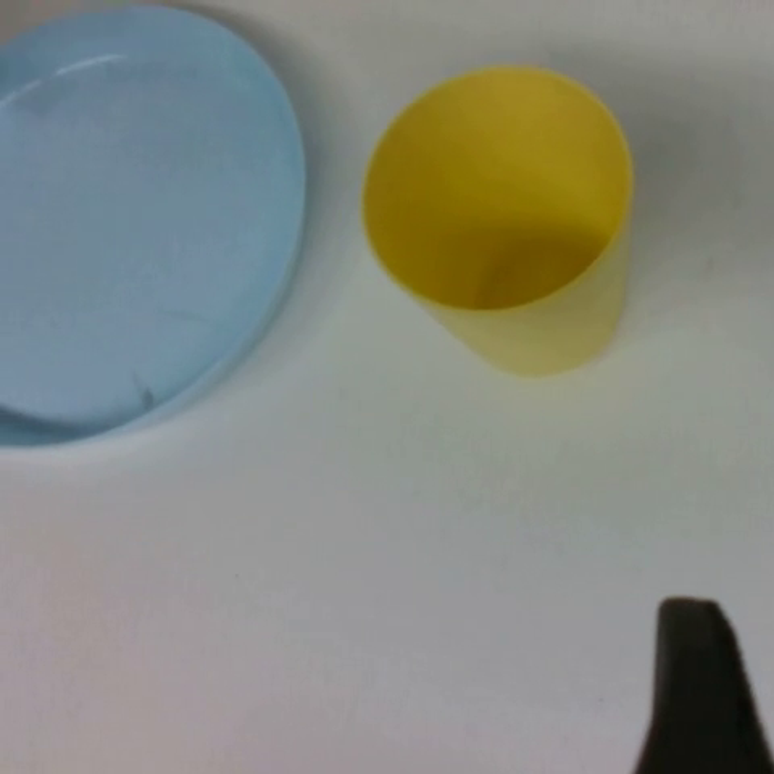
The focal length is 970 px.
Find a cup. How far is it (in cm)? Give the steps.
Pixel: (499, 210)
Edges: (498, 68), (498, 366)
Span in pixels = 366 - 68 = 298 px
Physical span ≈ 9.5 cm
Distance = focal length × physical span / span in pixels = 970 × 9.5 / 298 = 30.9 cm
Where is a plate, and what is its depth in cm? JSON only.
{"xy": [128, 210], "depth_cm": 39.5}
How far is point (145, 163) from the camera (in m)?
0.401
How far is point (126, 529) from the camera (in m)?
0.360
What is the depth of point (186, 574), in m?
0.351
